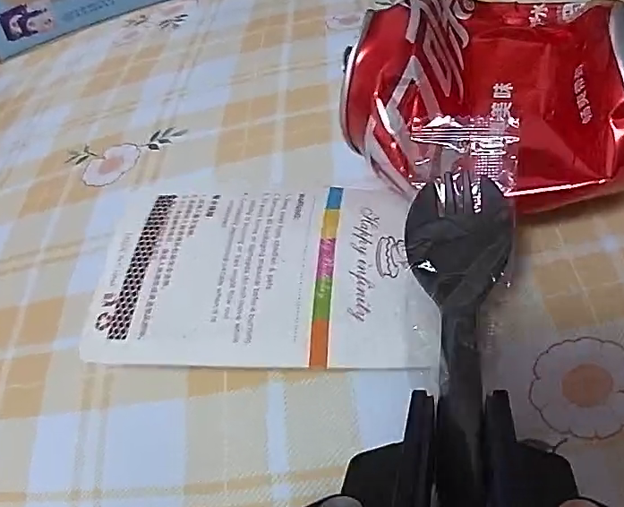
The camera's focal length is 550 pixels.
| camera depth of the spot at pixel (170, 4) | 40 centimeters |
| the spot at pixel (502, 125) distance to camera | 16 centimeters |
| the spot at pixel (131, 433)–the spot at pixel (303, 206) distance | 9 centimeters |
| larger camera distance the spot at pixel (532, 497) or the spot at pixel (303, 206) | The spot at pixel (303, 206) |
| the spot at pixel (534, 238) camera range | 16 centimeters |
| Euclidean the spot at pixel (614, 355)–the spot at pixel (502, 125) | 8 centimeters |
